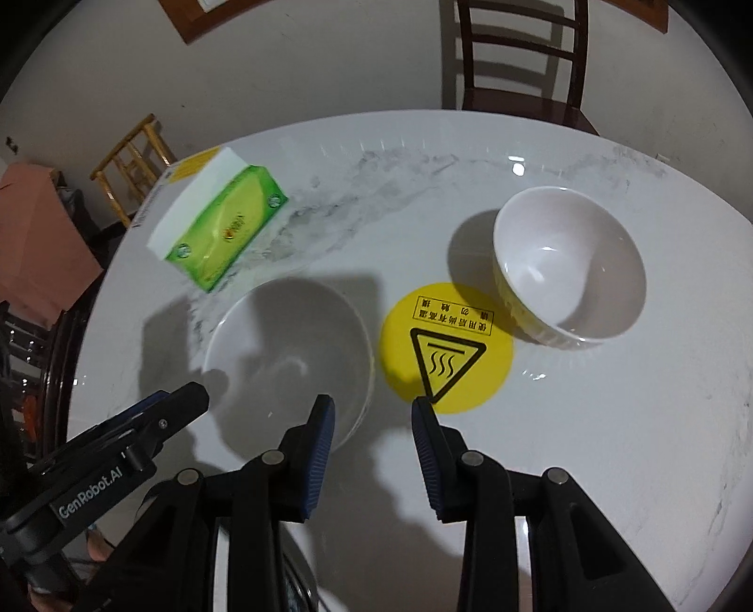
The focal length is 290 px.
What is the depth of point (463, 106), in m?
0.538
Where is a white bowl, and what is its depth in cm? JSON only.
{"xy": [568, 269], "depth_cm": 19.7}
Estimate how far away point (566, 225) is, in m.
0.173
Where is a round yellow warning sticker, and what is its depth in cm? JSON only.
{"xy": [445, 349], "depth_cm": 19.9}
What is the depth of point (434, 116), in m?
0.300
